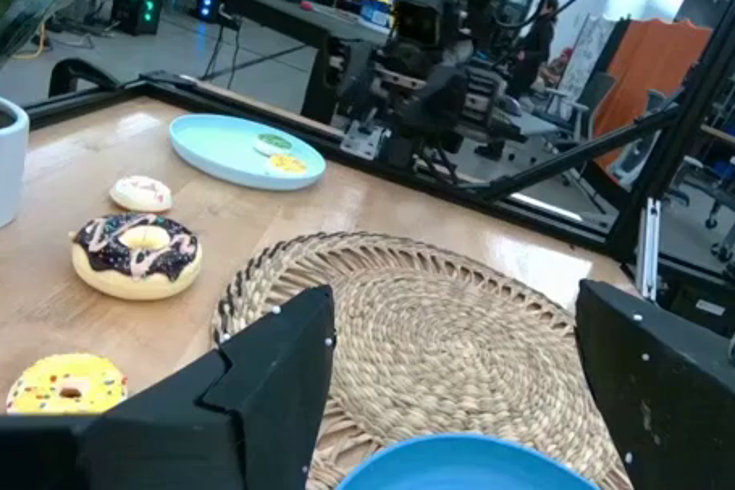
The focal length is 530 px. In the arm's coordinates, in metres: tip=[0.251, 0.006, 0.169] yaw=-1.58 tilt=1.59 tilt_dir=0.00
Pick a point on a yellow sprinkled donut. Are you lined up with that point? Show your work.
Yellow sprinkled donut: pixel (73, 384)
Where the gripper would land if lowered straight down: below the picture
Gap right in the picture ≈ -0.126 m
Gap up in the picture ≈ 0.115 m
Picture right, in the arm's axes = (cos(yaw), sin(yaw)) = (cos(-1.58), sin(-1.58)) = (-0.009, -1.000)
Picture up, in the arm's axes = (-sin(yaw), cos(yaw)) = (1.000, -0.009)
Move = gap right * picture right + gap up * picture up = -0.126 * (-0.009, -1.000) + 0.115 * (1.000, -0.009) = (0.116, 0.125) m
Goal = tip + move = (0.251, 0.006) + (0.116, 0.125) = (0.367, 0.131) m
Length of the move = sqrt(0.116^2 + 0.125^2) = 0.171 m
Lined up (within 0.02 m)? 0.171 >= 0.02, so no
